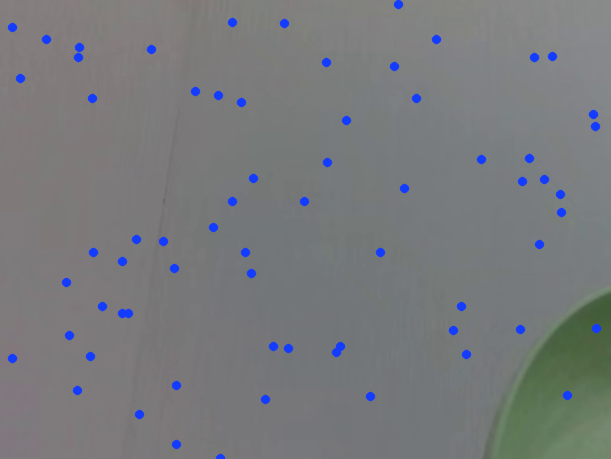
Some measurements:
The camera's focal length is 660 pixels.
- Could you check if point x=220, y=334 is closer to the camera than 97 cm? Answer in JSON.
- {"value": true}
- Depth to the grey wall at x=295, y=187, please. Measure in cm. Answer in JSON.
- {"value_cm": 48.1}
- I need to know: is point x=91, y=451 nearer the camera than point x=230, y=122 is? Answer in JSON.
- {"value": true}
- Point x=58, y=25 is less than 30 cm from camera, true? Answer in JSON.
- {"value": false}
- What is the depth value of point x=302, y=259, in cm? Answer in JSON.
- {"value_cm": 46.7}
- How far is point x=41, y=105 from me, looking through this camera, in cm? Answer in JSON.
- {"value_cm": 46.6}
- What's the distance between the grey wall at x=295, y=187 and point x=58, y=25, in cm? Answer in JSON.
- {"value_cm": 20.8}
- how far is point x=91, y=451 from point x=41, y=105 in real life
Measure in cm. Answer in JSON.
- {"value_cm": 23.7}
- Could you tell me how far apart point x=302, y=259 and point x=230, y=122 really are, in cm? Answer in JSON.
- {"value_cm": 11.6}
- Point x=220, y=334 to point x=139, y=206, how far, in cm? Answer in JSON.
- {"value_cm": 10.6}
